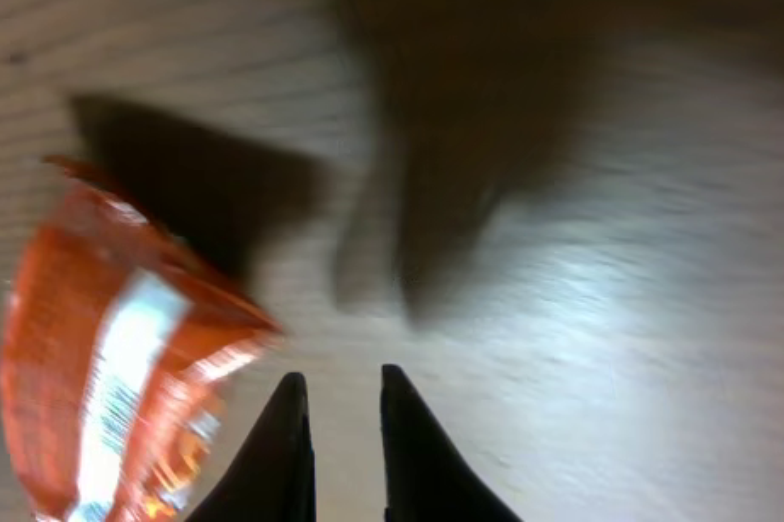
The separation between the fingertips and the orange packet located at x=135, y=327 measures 0.04 m.
